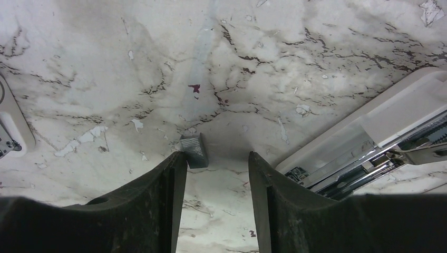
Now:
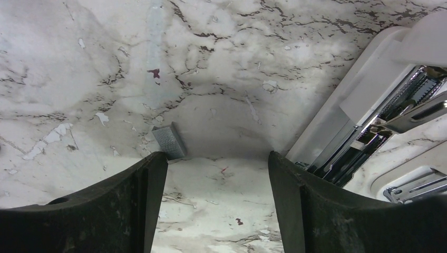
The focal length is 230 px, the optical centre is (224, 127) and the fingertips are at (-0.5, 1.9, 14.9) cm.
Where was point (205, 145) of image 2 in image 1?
[232, 158]
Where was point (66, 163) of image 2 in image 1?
[94, 162]
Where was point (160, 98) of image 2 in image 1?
[196, 111]
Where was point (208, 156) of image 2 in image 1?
[233, 169]
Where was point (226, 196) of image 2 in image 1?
[244, 208]
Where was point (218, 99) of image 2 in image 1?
[251, 117]
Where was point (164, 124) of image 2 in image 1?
[195, 135]
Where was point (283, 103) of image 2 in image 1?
[313, 126]
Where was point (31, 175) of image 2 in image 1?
[59, 171]
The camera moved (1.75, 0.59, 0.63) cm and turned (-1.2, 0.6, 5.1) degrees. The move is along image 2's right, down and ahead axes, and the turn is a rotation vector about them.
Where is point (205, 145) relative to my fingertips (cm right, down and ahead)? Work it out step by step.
In image 1: (232, 158)
Lens distortion: small
Corrected for the turn = (232, 158) rotated by (1.2, -0.6, -5.1) degrees = (232, 152)
Disparity in x = 232 - 205 = 27 px
Pixels from centre = 232 - 224 = 8 px
Depth = (focal length * move right - pixels from centre * move ahead) / disparity = (230 * 1.75 - 8 * 0.63) / 27 = (402.5 - 5.04) / 27 = 397.46 / 27 = 14.7 cm
Right of the camera = (x - centre x) * depth / focal length = (205 - 224) * 14.7 / 230 = -1.2 cm
Down from the camera = (y - centre y) * depth / focal length = (145 - 127) * 14.7 / 230 = 1.2 cm
From the fingertips = (right, down, depth) - fingertips = (-1.2, 1.2, 14.7) - (-0.5, 1.9, 14.9) = (-0.7, -0.7, -0.2) cm
Would closing now pinch that exact spot? yes
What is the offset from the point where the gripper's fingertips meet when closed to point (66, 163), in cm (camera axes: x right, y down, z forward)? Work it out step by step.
In image 1: (94, 162)
Lens distortion: small
Corrected for the turn = (94, 162) rotated by (1.2, -0.6, -5.1) degrees = (95, 169)
Disparity in x = 95 - 66 = 29 px
Pixels from centre = 95 - 224 = -129 px
Depth = (focal length * move right - pixels from centre * move ahead) / disparity = (230 * 1.75 - (-129) * 0.63) / 29 = (402.5 - (-81.27)) / 29 = 483.77 / 29 = 16.7 cm
Right of the camera: about -11.7 cm
Down from the camera: about 2.6 cm
From the fingertips = (right, down, depth) - fingertips = (-11.7, 2.6, 16.7) - (-0.5, 1.9, 14.9) = (-11.2, 0.7, 1.8) cm
Would closing now pinch that exact spot? no
